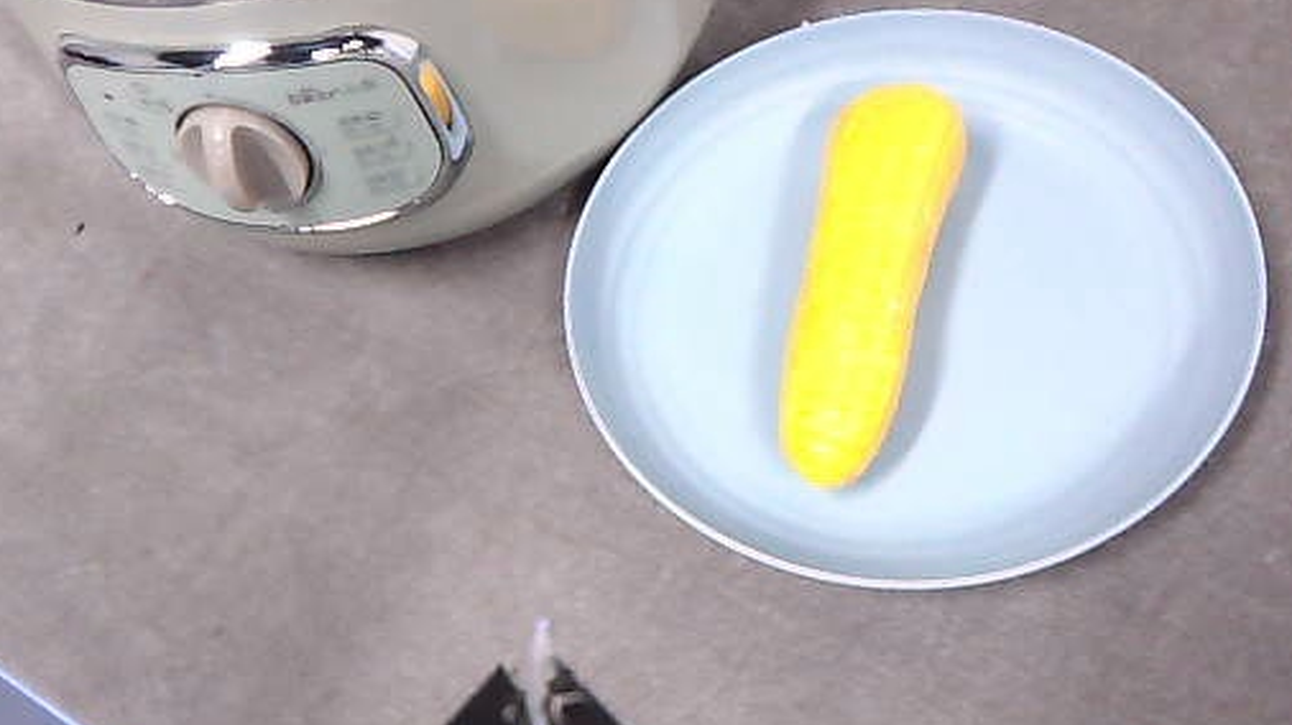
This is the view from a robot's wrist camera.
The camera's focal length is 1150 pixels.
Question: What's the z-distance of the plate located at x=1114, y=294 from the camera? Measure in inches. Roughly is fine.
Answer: 14 inches

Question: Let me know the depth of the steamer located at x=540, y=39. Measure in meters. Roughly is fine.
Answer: 0.34 meters

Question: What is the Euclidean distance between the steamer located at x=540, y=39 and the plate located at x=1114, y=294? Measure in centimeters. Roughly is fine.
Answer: 19 centimeters

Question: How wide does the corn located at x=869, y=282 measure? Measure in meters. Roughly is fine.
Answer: 0.03 meters

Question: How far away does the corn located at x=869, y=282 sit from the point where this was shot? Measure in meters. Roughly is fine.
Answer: 0.33 meters

